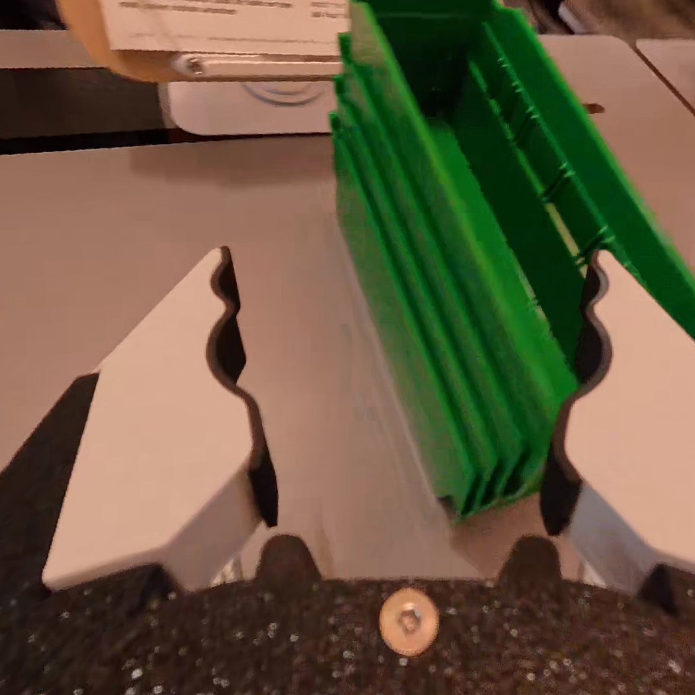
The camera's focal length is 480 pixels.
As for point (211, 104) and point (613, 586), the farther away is point (211, 104).
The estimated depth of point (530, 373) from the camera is 16.8 centimetres.
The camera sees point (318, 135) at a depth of 48.2 centimetres.
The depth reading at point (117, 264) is 39.0 centimetres.
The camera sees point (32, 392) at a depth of 34.2 centimetres.
